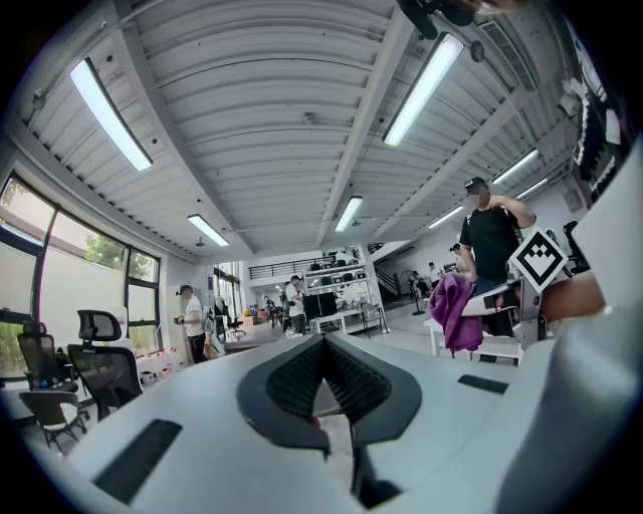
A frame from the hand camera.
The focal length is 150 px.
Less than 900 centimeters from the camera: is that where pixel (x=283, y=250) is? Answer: yep
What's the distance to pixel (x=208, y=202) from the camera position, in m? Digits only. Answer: 1.862
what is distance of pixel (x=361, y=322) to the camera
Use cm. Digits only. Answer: 427.9
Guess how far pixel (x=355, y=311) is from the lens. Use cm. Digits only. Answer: 395.4
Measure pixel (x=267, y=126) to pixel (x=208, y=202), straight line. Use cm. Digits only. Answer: 137.5
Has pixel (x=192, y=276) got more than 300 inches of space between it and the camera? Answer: nope
